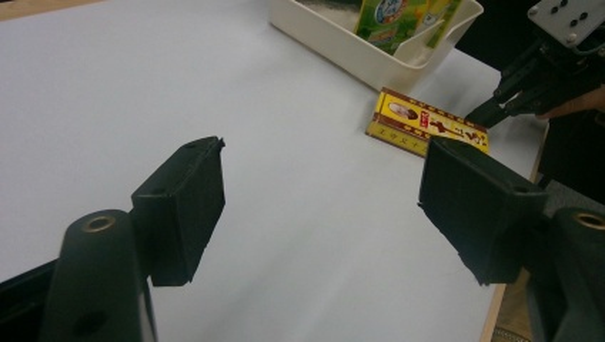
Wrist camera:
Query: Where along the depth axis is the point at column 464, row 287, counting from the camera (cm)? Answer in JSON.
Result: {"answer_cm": 23.4}
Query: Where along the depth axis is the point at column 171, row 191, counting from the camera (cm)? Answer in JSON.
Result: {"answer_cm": 7.3}
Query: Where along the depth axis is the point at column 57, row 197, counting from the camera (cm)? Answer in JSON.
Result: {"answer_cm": 20.9}
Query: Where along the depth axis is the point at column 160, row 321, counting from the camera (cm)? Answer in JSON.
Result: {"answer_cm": 17.7}
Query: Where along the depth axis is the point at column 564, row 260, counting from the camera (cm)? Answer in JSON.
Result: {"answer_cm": 6.2}
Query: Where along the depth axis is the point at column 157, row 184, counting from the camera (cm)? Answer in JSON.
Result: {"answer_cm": 7.6}
